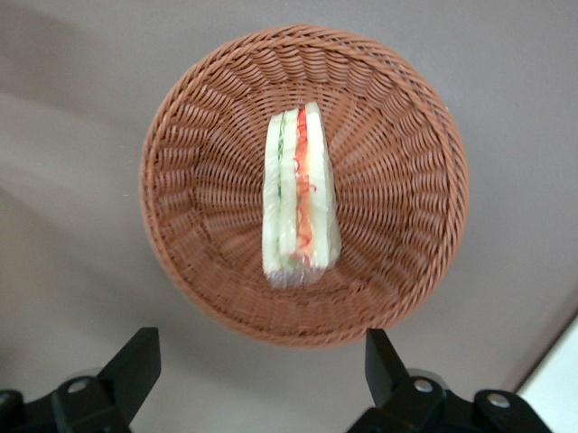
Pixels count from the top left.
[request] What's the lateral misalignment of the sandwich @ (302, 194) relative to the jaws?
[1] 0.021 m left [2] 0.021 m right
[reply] 2
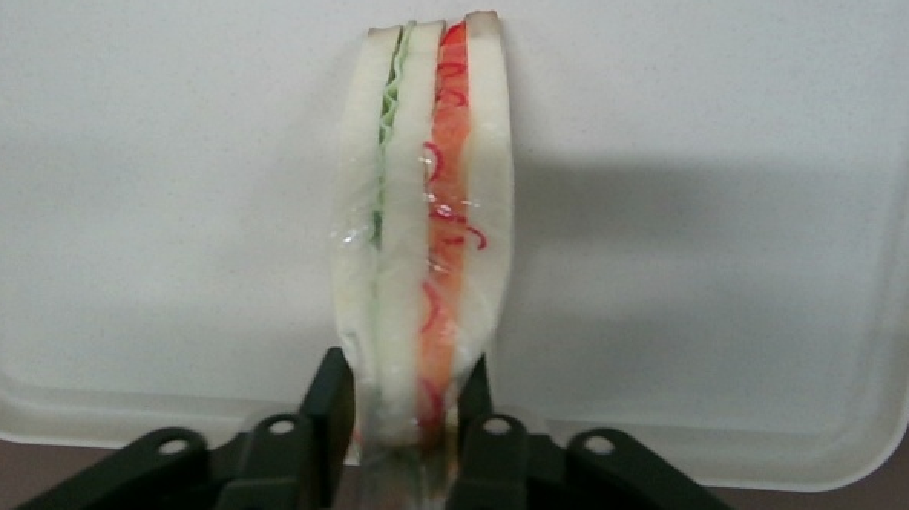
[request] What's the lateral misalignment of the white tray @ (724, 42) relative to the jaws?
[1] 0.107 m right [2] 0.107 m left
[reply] 1
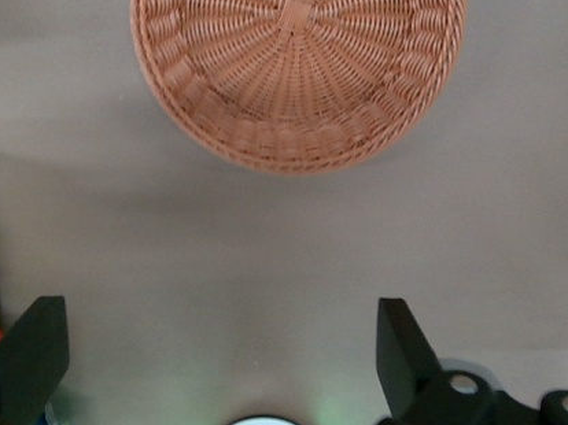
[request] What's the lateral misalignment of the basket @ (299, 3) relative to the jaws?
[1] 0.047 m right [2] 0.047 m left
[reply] 1
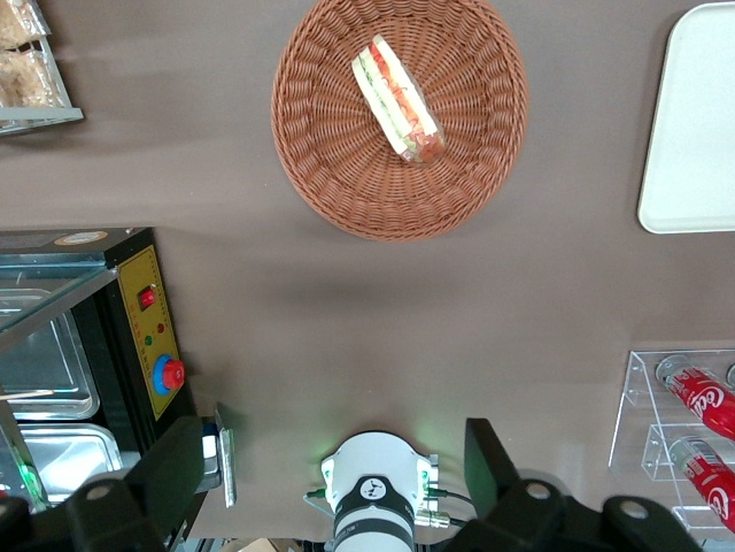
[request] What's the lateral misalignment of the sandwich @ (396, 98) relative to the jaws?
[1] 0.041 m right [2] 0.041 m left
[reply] 1
